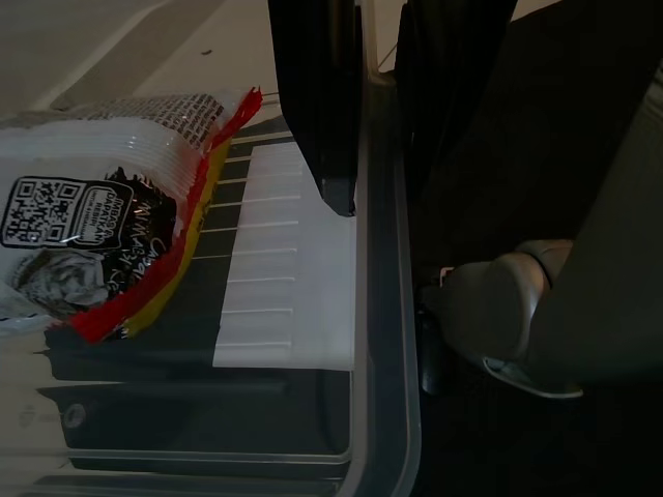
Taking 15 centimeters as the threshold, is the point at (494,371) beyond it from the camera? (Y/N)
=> Y.
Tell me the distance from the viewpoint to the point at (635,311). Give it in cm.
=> 15.9 centimeters.
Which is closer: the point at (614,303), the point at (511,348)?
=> The point at (614,303).
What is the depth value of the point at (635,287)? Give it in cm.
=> 15.4 centimeters.
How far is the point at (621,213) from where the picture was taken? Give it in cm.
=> 15.0 centimeters.
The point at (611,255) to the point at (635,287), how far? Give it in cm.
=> 1.4 centimeters.
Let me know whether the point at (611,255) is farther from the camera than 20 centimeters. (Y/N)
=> N.
